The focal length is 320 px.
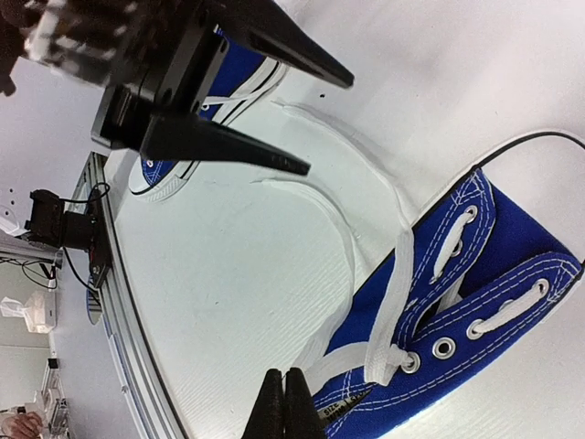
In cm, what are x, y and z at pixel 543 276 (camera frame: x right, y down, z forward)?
(10.7, 2.3, 9.9)

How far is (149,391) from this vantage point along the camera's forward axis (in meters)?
0.315

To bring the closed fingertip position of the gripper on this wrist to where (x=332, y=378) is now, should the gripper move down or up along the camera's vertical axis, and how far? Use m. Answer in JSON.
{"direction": "down", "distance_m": 0.034}

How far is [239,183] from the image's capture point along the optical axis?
0.295 m

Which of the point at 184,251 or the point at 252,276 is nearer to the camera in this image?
the point at 252,276

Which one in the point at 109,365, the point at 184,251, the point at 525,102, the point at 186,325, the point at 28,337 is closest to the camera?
the point at 525,102

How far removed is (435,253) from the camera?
0.143 meters

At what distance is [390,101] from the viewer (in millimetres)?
211

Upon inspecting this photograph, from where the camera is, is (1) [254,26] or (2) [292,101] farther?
(2) [292,101]

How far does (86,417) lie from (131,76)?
67.7cm

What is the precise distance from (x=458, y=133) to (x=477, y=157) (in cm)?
2.1

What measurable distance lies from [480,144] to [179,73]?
17.5cm

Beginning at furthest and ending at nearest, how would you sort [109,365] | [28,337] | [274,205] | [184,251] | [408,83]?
[28,337]
[109,365]
[184,251]
[274,205]
[408,83]

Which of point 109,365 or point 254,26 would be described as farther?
point 109,365

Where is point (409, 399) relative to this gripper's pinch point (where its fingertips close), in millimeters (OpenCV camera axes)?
(52, 27, 22)

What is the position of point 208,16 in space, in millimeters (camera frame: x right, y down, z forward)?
(-37, -98, 127)

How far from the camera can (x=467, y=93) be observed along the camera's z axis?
0.574ft

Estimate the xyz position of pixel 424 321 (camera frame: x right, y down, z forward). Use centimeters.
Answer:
(6.0, 4.4, 12.3)

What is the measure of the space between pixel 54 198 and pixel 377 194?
0.478 metres

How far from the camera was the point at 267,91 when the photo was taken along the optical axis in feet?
0.972

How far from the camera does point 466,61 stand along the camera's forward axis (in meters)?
0.177

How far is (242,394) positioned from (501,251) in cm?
23.0

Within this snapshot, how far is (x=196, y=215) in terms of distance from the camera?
32.9cm

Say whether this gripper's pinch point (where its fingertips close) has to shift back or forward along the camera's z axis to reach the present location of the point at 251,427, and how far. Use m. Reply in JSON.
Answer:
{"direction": "back", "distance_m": 0.032}

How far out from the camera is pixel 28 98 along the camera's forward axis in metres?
0.415

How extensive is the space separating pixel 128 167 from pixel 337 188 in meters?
0.401

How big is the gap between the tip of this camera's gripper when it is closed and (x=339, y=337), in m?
0.079
